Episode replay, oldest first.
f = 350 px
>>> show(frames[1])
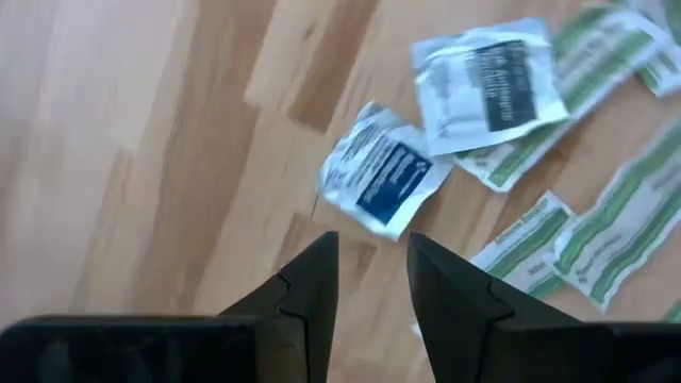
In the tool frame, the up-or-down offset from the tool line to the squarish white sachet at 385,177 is 0.8 cm up.
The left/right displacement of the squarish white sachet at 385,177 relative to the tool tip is 0.9 cm to the right.
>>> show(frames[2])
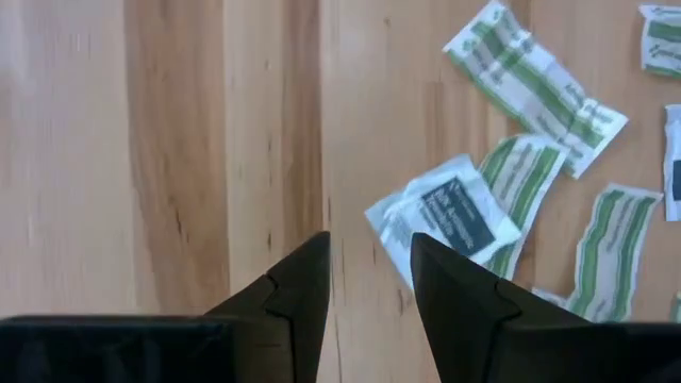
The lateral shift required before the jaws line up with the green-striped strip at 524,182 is 7.7 cm to the right.
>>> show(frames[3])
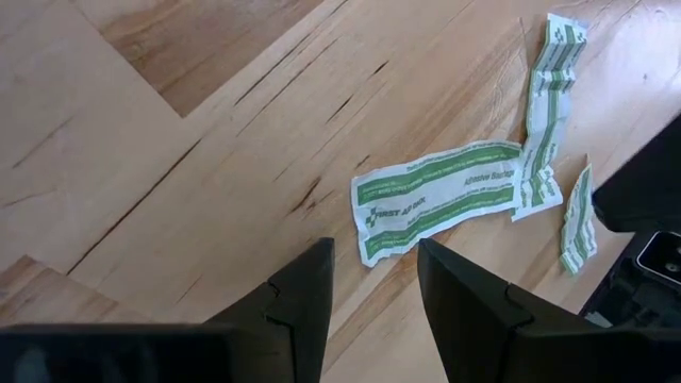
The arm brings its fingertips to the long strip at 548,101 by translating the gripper 7.2 cm to the right, 4.4 cm up and 4.5 cm forward.
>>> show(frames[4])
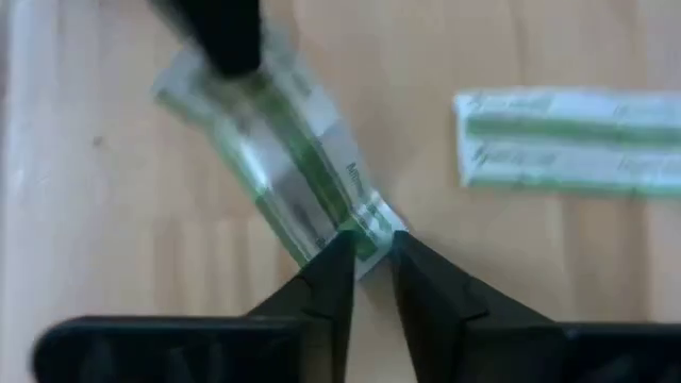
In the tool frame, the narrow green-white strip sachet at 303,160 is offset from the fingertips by 2.0 cm to the left, 3.2 cm up and 0.7 cm back.
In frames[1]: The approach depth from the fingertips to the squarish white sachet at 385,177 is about 5.6 cm.
